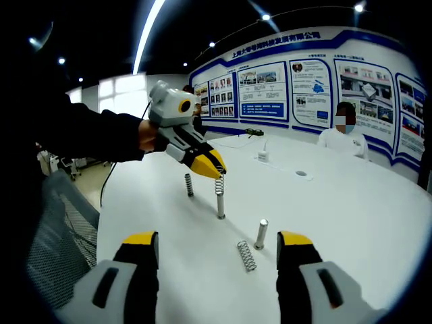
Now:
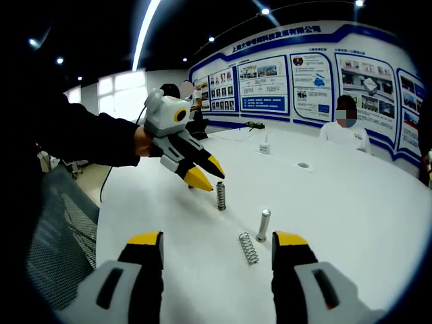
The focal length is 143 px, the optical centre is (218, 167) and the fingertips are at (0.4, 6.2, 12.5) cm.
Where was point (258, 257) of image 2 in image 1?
[255, 264]
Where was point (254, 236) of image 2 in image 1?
[252, 244]
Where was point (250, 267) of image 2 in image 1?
[247, 274]
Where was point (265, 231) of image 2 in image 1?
[263, 239]
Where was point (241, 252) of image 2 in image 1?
[240, 260]
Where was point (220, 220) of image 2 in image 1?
[219, 228]
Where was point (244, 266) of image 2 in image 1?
[241, 273]
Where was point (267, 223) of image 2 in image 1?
[265, 232]
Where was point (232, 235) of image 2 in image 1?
[230, 243]
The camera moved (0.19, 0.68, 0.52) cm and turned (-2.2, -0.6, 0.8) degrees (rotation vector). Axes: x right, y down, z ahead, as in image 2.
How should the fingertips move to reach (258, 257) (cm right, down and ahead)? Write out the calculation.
Same point in image 1: (255, 264)
Lens distortion: too large to triangulate
Estimated depth ~ 15.7 cm
Right of the camera ~ 5.3 cm
Down from the camera ~ 12.0 cm
Offset = (right, down, depth) - fingertips = (5.3, 12.0, 15.7) - (0.4, 6.2, 12.5) = (4.9, 5.8, 3.2) cm
Is that point where the fingertips would close? no
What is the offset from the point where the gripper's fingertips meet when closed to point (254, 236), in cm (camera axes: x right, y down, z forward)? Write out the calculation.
Same point in image 1: (252, 244)
Lens distortion: too large to triangulate
Estimated depth ~ 20.0 cm
Right of the camera ~ 5.6 cm
Down from the camera ~ 10.9 cm
Offset = (right, down, depth) - fingertips = (5.6, 10.9, 20.0) - (0.4, 6.2, 12.5) = (5.2, 4.7, 7.5) cm
Is that point where the fingertips would close? no
